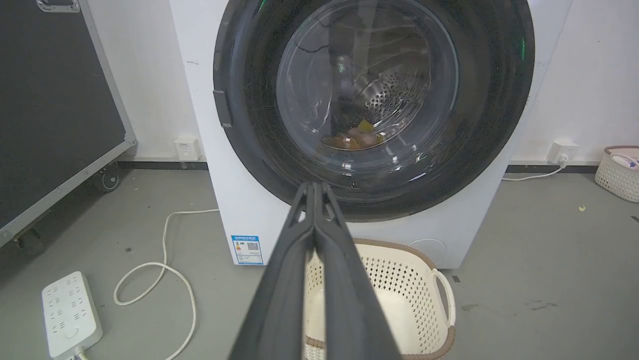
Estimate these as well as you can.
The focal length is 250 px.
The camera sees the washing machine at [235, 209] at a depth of 22.2 inches.
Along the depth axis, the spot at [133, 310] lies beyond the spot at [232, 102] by 7.3 inches.
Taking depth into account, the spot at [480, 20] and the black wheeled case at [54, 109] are 45.1 inches apart.
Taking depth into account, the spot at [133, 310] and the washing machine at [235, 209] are 15.0 inches apart.
